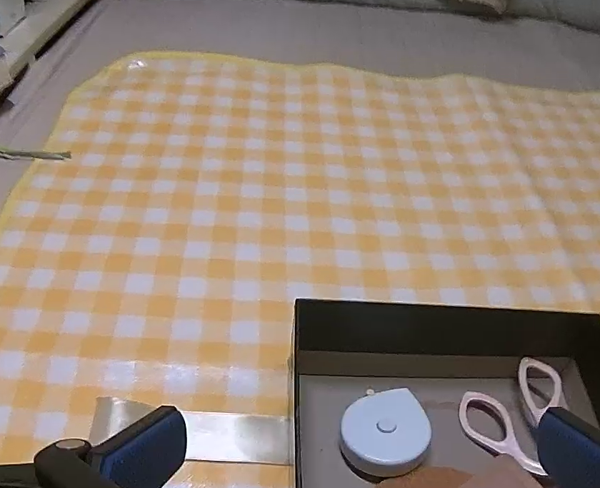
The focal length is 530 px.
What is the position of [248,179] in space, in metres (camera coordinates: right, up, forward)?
(-0.048, 0.059, 0.483)

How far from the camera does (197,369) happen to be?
12.84 inches

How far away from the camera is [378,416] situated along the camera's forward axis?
0.291 m

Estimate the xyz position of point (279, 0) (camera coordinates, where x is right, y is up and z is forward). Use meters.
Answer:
(-0.044, 0.426, 0.868)

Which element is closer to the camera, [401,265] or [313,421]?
[313,421]

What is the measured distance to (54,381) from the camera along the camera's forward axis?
0.994ft

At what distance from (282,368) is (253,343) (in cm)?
2.7

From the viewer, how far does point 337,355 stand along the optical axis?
319mm

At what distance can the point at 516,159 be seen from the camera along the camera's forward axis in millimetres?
542

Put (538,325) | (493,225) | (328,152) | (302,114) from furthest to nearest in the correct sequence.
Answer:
(302,114) > (328,152) > (493,225) > (538,325)

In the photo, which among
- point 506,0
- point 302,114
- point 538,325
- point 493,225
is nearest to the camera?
point 538,325

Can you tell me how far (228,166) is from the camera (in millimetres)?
494

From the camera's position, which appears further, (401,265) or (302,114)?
(302,114)

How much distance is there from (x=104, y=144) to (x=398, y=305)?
354 millimetres

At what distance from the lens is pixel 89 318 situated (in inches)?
13.55

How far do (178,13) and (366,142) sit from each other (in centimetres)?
44.0

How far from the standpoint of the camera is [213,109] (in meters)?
0.568

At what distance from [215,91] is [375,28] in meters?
0.346

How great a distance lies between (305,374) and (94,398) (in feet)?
0.437

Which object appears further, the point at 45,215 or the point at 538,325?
the point at 45,215

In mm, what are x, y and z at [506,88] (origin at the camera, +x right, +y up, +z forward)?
(273, 215, 664)

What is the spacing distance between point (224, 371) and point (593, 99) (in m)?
0.638

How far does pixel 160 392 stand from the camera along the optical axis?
309 millimetres
